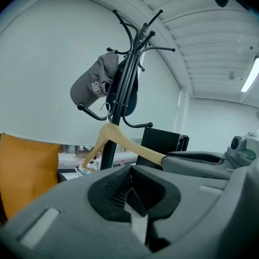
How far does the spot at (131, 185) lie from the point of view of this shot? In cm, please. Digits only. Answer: 10
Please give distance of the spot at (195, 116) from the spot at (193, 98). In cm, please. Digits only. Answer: 69
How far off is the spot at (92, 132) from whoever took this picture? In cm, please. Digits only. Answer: 66
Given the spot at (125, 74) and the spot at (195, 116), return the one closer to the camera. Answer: spot at (125, 74)
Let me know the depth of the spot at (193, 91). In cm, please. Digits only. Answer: 216
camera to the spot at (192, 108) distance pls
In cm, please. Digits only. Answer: 227
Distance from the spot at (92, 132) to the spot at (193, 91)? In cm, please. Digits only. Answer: 344
